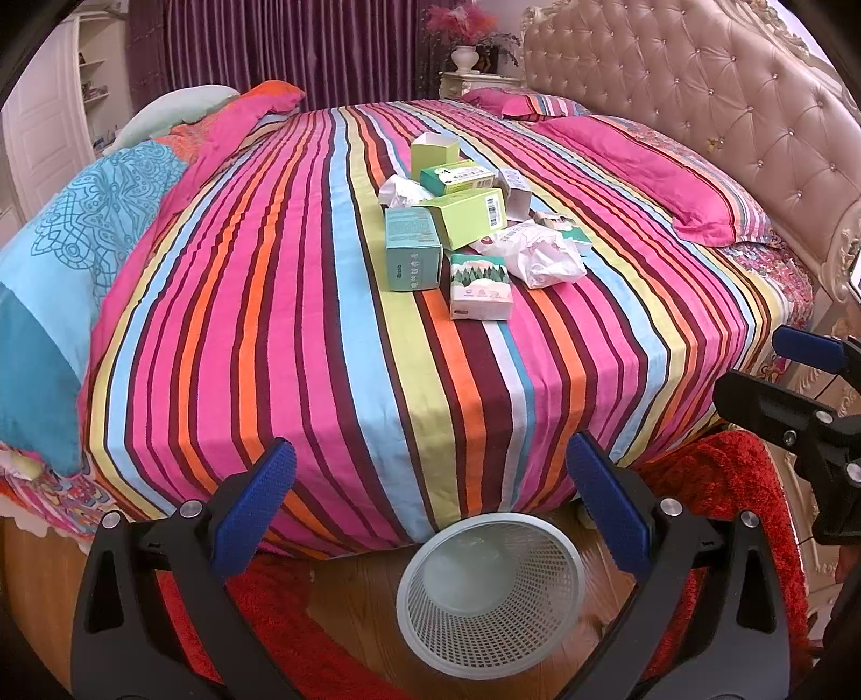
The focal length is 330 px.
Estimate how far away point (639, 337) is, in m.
0.284
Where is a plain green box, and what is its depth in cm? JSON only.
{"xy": [414, 251], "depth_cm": 27.1}
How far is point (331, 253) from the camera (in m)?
0.345
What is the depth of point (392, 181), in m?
0.353
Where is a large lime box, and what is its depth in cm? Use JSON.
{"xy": [450, 178], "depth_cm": 36.3}
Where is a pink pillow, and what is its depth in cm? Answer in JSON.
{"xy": [506, 103], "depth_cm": 92.0}
